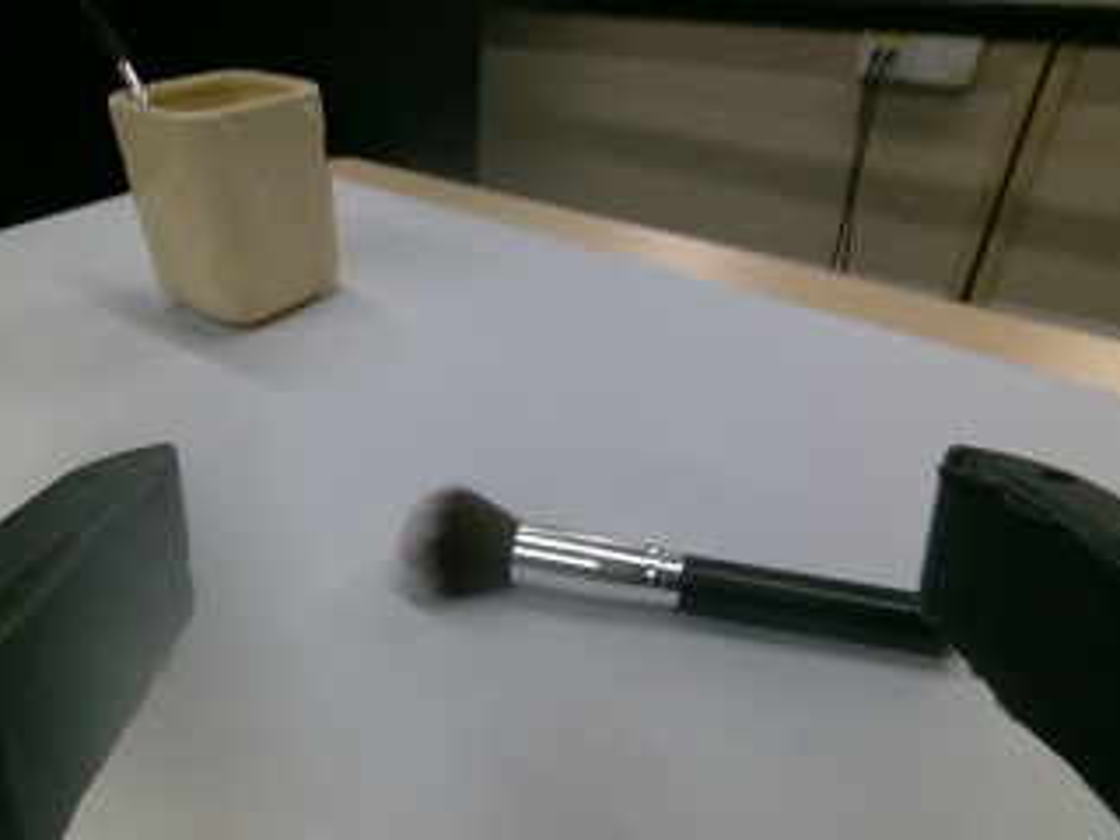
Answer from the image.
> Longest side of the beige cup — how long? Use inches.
It measures roughly 5.3 inches.
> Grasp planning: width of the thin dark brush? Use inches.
roughly 1.3 inches
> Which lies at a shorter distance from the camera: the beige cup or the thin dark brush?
Pretty sure it's the thin dark brush.
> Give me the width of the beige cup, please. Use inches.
Somewhere near 3.8 inches.
